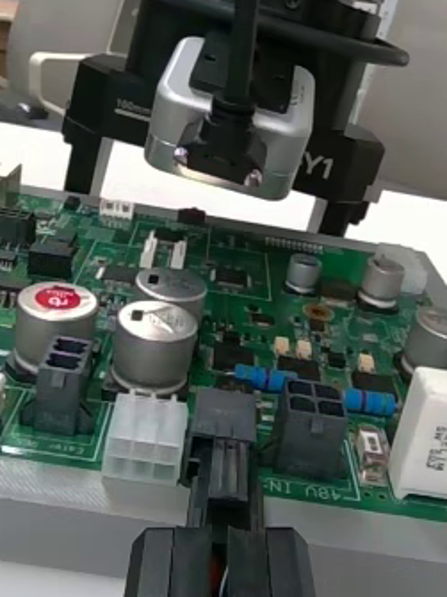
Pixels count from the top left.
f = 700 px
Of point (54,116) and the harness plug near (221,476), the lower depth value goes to the harness plug near (221,476).
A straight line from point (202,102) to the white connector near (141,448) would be 3 inches long.
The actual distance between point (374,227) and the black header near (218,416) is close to 25 inches.
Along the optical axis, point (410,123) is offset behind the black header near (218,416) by 61 inches.
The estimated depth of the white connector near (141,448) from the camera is 5 inches.
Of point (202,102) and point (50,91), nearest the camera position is point (202,102).
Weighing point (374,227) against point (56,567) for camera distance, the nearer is point (56,567).
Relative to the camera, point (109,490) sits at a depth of 5 inches.
